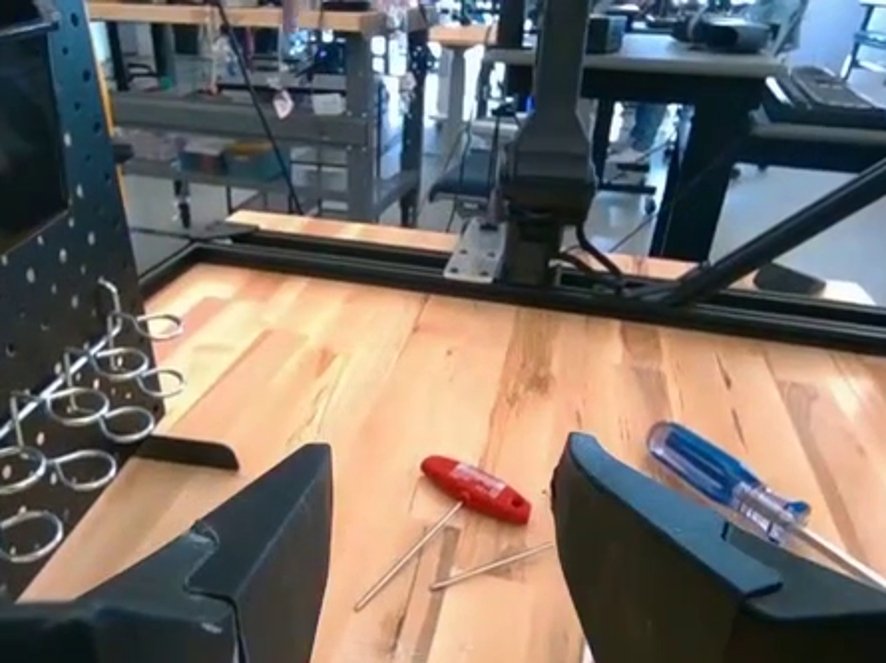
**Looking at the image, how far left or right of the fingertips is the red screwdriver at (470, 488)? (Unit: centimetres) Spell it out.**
Right: four centimetres.

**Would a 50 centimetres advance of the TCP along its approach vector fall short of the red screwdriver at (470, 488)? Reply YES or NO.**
NO.

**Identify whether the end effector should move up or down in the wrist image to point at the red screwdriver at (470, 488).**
Down.

